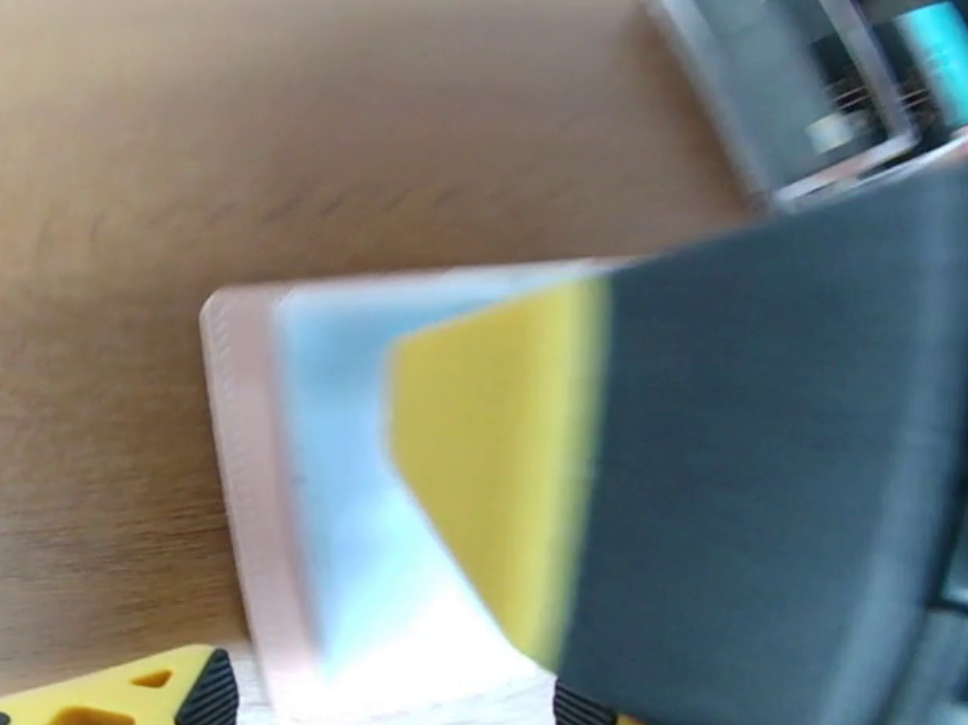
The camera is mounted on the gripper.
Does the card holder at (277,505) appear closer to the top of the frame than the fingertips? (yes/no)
Yes.
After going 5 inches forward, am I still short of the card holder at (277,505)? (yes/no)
No.
